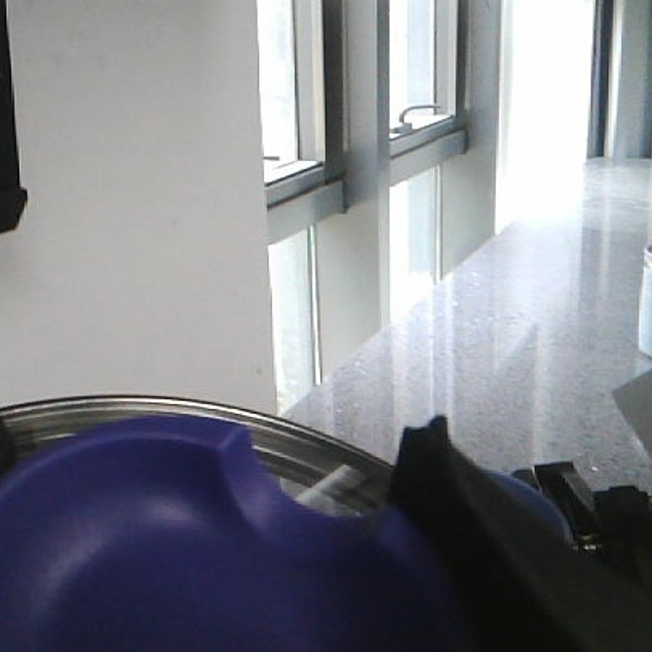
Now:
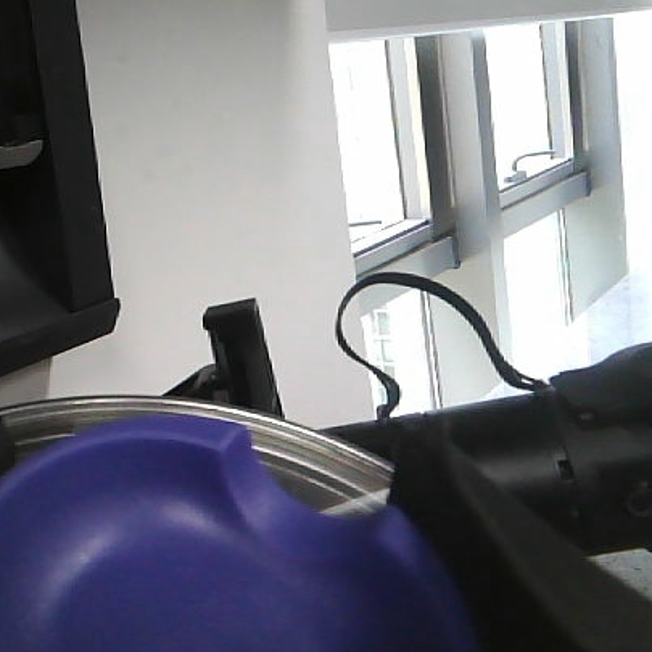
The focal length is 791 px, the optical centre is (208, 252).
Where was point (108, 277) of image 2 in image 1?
[15, 162]
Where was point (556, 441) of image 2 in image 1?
moved
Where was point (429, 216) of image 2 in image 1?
[322, 158]
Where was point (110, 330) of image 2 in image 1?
[12, 226]
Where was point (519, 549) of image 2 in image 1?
on the gripper
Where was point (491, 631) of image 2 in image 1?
on the gripper
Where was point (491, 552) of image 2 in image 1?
on the gripper
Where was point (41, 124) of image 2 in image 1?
out of view
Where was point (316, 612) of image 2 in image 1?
moved
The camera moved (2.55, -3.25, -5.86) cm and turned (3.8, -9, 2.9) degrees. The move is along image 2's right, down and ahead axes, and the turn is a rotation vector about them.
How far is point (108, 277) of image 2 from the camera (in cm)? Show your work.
Same point in image 1: (15, 162)
Lens distortion: small
Corrected for the turn = (15, 162) rotated by (-3.8, 9, -2.9) degrees = (141, 223)
Parallax in y = 223 - 277 = -54 px
Pixels from centre = 223 - 252 = -29 px
Depth = (focal length * move down - pixels from centre * move ahead) / parallax = (791 * (-3.25) - (-29) * (-5.86)) / (-54) = (-2570.75 - 169.94) / (-54) = -2740.69 / (-54) = 50.8 cm
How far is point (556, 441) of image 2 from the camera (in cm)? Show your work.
Same point in image 1: it moved, so can't triangulate
Depth by eye: about 28.1 cm
